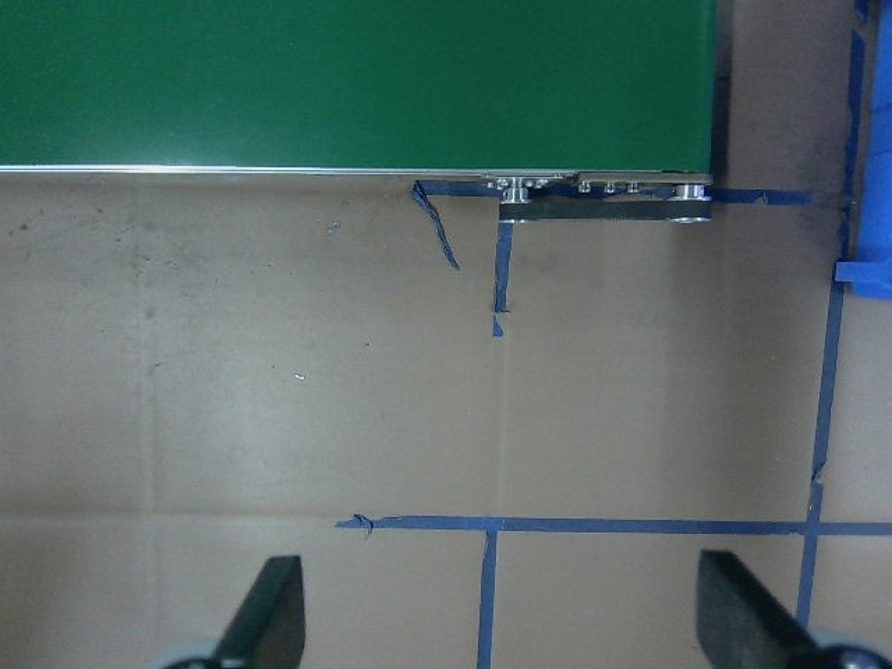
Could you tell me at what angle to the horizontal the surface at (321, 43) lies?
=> 1°
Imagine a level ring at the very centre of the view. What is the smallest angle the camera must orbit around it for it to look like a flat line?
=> 83°
